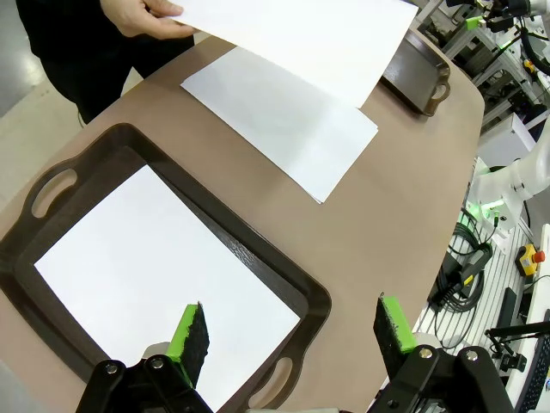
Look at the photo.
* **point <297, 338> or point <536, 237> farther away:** Point <536, 237>
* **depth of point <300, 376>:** 38.2 cm
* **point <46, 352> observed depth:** 28.8 cm
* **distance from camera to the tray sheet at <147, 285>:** 35.6 cm
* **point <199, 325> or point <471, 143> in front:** Point <199, 325>
